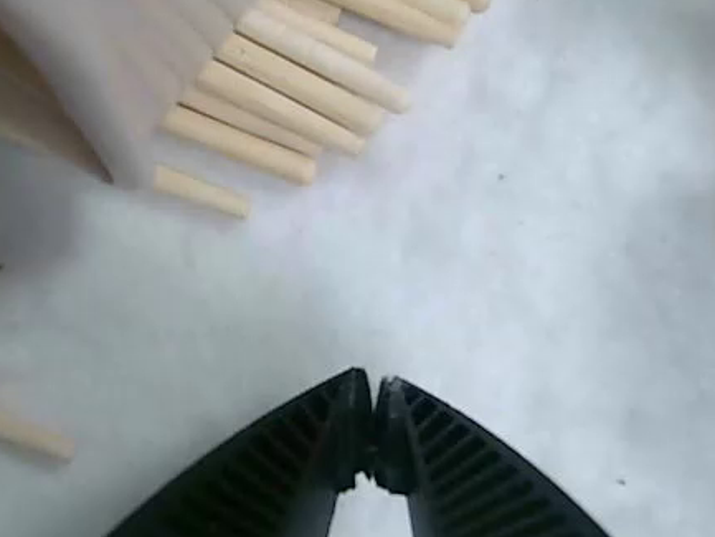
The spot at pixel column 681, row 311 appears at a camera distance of 171 mm.
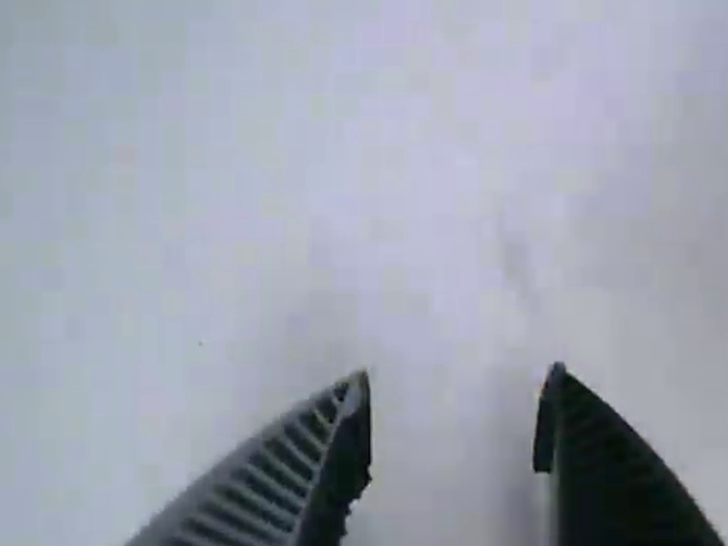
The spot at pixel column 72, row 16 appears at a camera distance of 310 mm.
